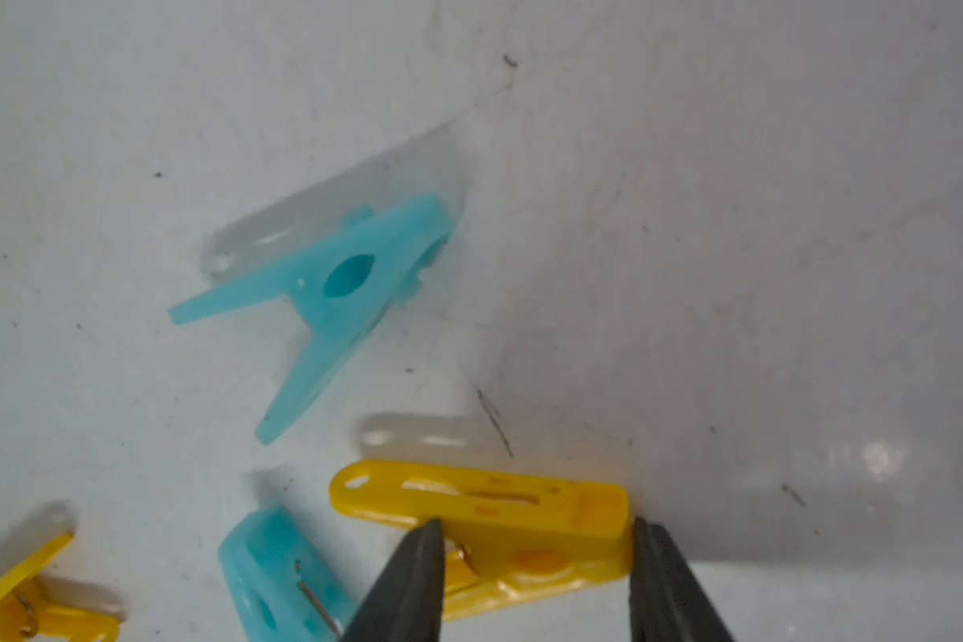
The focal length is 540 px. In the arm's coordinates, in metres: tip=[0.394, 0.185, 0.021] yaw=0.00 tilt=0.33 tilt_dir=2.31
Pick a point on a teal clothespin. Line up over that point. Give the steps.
Teal clothespin: at (294, 605)
Going straight down, the gripper lands at: (544, 554)
Offset right in the picture ≈ -0.052 m
Offset up in the picture ≈ -0.020 m
Picture right, in the arm's axes = (cos(yaw), sin(yaw)) = (cos(0.00), sin(0.00)) = (1.000, 0.000)
Picture up, in the arm's axes = (-sin(yaw), cos(yaw)) = (0.000, 1.000)
Move = offset right × picture right + offset up × picture up = -0.052 × (1.000, 0.000) + (-0.020) × (0.000, 1.000) = (-0.052, -0.020) m
New position = tip + move = (0.394, 0.185) + (-0.052, -0.020) = (0.342, 0.165) m
Distance to move = √((-0.052)² + (-0.020)²) = 0.056 m
Lined up before moving (within 0.02 m)? 0.056 ≥ 0.02, so no
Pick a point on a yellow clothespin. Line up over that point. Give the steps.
Yellow clothespin: at (538, 536)
Going straight down, the gripper lands at: (544, 554)
Offset right in the picture ≈ 0.000 m
Offset up in the picture ≈ 0.007 m
Picture right, in the arm's axes = (cos(yaw), sin(yaw)) = (cos(0.00), sin(0.00)) = (1.000, 0.000)
Picture up, in the arm's axes = (-sin(yaw), cos(yaw)) = (0.000, 1.000)
Move = offset right × picture right + offset up × picture up = 0.000 × (1.000, 0.000) + 0.007 × (0.000, 1.000) = (0.000, 0.007) m
New position = tip + move = (0.394, 0.185) + (0.000, 0.007) = (0.394, 0.192) m
Distance to move = √(0.000² + 0.007²) = 0.007 m
Lined up before moving (within 0.02 m)? 0.007 < 0.02, so yes
